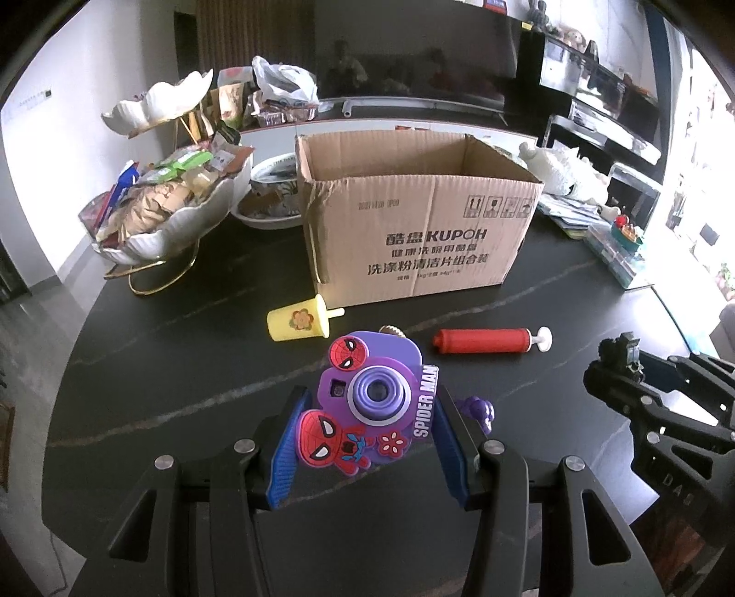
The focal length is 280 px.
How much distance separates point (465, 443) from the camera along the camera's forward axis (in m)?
0.079

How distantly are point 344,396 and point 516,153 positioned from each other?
1692mm

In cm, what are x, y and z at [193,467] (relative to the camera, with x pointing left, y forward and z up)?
(5.4, 6.7, -4.6)

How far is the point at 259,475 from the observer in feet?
0.226

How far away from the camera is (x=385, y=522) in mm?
179

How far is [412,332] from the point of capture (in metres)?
0.293

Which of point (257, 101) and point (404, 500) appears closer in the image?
point (404, 500)

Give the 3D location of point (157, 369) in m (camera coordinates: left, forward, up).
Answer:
(0.240, 0.255, -0.056)

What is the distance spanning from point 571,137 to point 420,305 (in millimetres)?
2039

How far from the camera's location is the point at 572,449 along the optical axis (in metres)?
0.204

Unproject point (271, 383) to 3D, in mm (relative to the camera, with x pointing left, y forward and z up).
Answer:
(92, 254, -61)

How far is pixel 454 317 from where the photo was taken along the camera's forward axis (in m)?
0.307

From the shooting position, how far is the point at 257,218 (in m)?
0.407

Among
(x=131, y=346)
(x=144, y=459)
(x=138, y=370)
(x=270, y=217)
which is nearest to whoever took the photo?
(x=144, y=459)

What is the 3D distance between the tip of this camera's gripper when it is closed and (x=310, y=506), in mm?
134

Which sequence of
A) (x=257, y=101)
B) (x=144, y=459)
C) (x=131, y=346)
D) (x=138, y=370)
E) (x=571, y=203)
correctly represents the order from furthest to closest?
(x=257, y=101), (x=571, y=203), (x=131, y=346), (x=138, y=370), (x=144, y=459)

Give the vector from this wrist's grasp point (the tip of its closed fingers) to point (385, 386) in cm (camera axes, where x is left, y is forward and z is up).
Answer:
(-0.7, -2.0, 0.8)

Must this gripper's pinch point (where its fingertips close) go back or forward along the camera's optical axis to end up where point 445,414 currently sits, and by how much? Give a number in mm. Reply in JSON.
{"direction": "back", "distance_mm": 34}

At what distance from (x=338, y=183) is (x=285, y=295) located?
16.9 centimetres

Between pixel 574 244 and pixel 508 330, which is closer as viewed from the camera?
pixel 508 330

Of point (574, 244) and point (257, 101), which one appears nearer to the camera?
point (574, 244)

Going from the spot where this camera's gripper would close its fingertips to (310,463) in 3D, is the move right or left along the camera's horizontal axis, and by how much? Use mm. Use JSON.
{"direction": "left", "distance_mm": 22}

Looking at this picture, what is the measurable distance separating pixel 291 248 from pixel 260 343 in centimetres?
16.1

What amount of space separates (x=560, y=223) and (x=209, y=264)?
0.612 m

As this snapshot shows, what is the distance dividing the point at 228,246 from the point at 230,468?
403 mm

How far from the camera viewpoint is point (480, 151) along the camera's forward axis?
299 mm

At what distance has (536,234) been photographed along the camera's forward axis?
424mm
